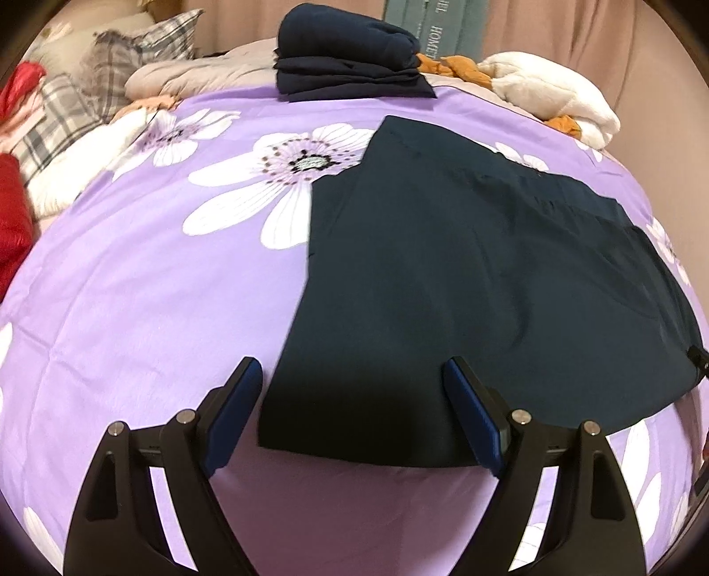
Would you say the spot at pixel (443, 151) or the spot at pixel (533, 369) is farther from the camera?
the spot at pixel (443, 151)
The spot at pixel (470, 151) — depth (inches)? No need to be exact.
~10 in
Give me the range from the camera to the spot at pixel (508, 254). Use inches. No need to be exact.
~7 in
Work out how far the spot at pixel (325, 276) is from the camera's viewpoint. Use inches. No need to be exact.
~6 in
